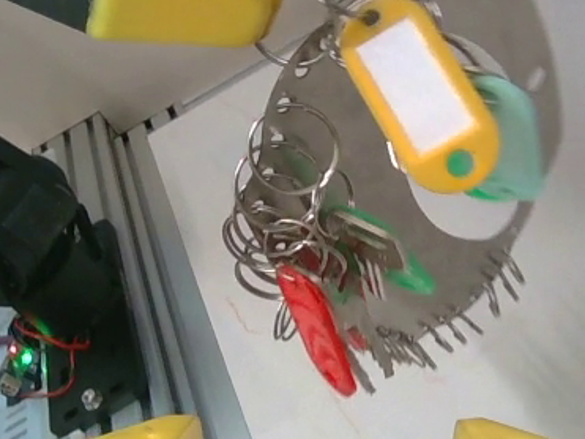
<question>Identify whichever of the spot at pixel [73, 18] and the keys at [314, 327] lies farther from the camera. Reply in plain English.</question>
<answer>Comparing the keys at [314, 327] and the spot at pixel [73, 18], the more distant object is the keys at [314, 327].</answer>
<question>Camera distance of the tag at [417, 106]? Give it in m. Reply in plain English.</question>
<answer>In this image, the depth of the tag at [417, 106] is roughly 0.136 metres.</answer>
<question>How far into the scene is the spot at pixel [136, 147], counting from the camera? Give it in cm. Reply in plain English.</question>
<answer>The estimated depth of the spot at pixel [136, 147] from the camera is 64.9 centimetres.</answer>
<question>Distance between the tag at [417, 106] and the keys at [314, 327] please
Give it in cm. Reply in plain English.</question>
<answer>Taking depth into account, the tag at [417, 106] and the keys at [314, 327] are 6.6 centimetres apart.</answer>
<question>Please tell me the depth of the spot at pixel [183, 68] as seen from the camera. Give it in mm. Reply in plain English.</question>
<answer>From the lens, the spot at pixel [183, 68] is about 728 millimetres away.</answer>
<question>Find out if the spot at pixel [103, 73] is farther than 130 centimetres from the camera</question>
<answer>No.</answer>
